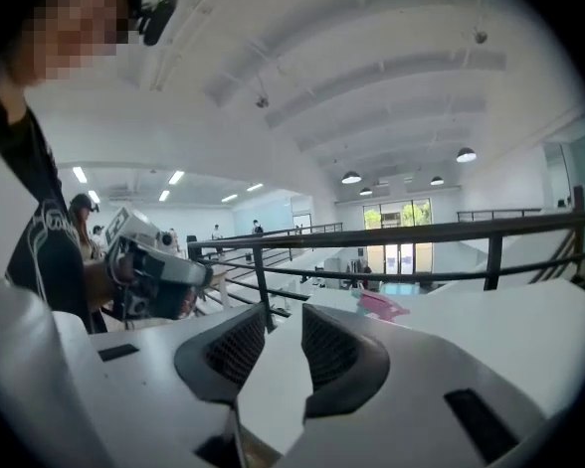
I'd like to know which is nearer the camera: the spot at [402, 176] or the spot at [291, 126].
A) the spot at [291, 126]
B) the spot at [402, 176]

A) the spot at [291, 126]

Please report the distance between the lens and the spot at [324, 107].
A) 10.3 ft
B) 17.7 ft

A) 10.3 ft

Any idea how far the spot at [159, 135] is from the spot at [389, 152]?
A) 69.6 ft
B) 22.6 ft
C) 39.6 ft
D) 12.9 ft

B) 22.6 ft

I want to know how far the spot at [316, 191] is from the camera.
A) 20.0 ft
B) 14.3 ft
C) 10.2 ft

A) 20.0 ft

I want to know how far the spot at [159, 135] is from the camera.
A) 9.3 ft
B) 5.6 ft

B) 5.6 ft

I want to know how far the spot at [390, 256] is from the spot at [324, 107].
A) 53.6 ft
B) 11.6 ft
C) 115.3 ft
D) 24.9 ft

D) 24.9 ft

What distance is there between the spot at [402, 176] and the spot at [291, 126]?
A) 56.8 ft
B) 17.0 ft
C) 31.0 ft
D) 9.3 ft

B) 17.0 ft

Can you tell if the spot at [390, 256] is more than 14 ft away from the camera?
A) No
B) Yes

B) Yes

